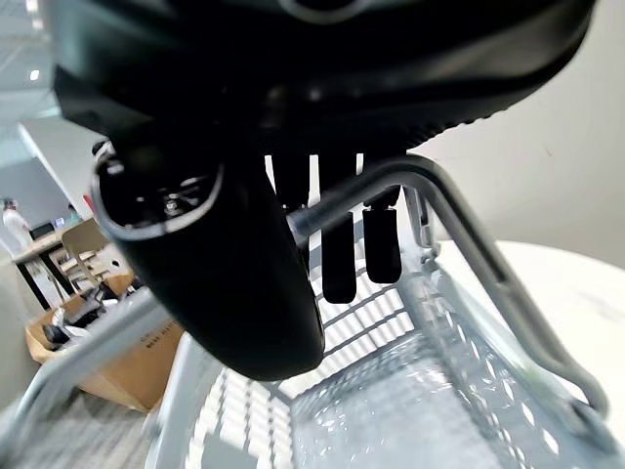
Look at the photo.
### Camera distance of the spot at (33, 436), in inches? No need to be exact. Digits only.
5

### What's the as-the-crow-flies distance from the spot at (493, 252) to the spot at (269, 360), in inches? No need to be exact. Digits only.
4

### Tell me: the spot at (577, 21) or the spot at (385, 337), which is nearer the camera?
spot at (577, 21)

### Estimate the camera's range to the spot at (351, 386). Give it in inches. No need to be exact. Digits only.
15

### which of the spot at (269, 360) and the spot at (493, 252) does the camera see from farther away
spot at (493, 252)

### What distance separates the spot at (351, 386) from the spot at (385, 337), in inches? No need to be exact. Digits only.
3

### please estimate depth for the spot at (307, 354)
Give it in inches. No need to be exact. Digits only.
3

